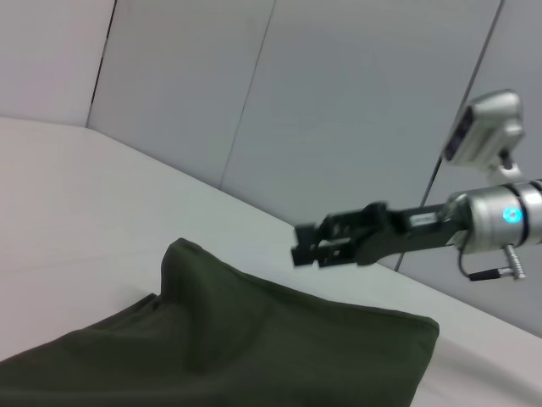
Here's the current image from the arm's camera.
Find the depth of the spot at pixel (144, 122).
110.5 centimeters
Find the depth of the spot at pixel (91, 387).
33.3 centimeters
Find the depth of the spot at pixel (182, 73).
105.0 centimeters
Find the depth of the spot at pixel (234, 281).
55.4 centimeters
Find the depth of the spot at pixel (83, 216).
63.8 centimeters
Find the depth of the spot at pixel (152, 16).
107.0 centimeters
